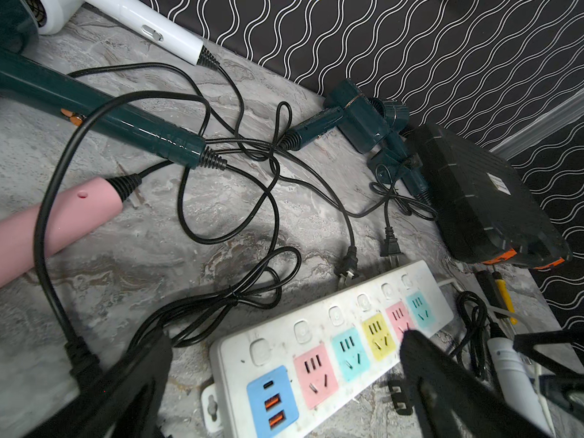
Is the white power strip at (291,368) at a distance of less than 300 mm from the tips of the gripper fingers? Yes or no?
yes

